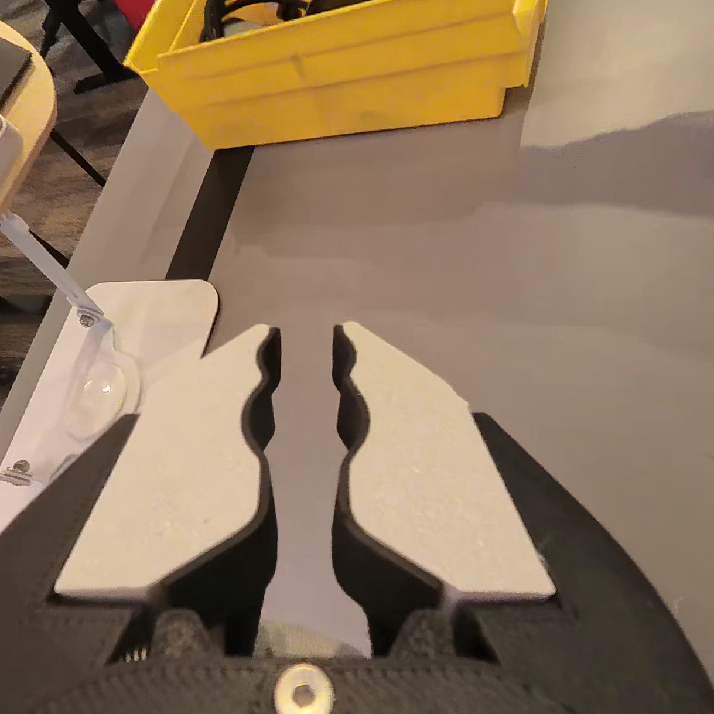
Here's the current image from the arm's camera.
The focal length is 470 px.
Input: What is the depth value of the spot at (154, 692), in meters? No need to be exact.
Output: 0.05 m.
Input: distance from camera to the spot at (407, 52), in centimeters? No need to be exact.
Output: 31 cm.
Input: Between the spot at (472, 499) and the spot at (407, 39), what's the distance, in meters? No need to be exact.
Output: 0.31 m.
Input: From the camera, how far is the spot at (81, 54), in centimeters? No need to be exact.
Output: 247 cm.
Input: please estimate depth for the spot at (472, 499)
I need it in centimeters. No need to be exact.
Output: 8 cm.
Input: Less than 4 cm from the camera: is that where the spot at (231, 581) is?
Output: No.
